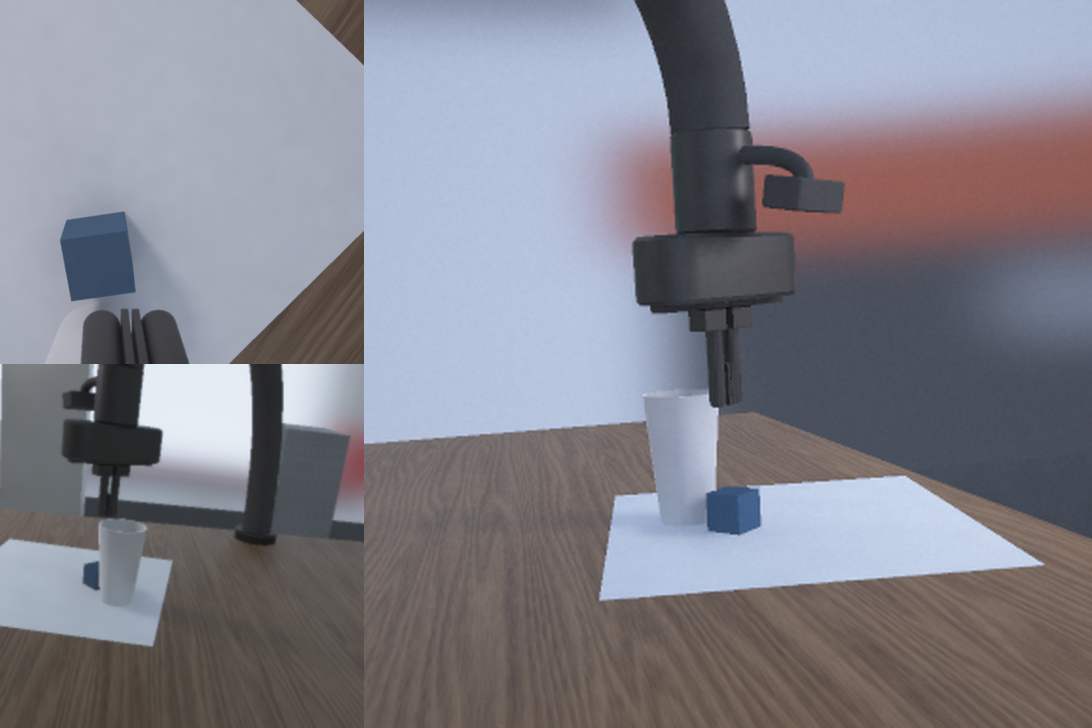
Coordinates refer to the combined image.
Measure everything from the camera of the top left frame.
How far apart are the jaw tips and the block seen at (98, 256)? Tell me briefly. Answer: It measures 7.3 centimetres.
